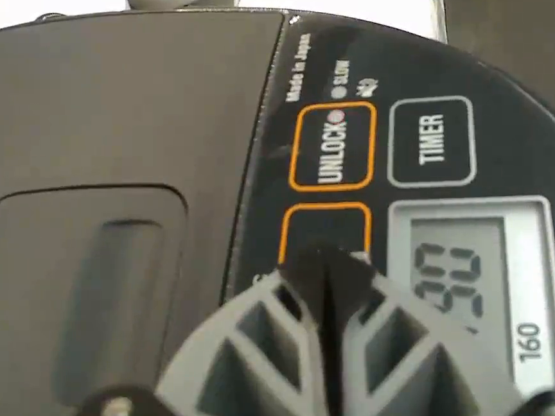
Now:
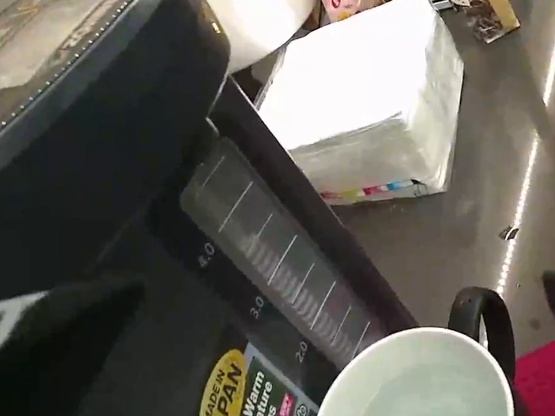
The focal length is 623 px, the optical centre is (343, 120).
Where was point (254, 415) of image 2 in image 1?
out of view
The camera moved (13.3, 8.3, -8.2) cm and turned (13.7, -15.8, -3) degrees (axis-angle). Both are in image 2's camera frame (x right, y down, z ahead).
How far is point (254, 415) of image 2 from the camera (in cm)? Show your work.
Match in image 1: out of view, so can't triangulate
Depth ~ 26.1 cm
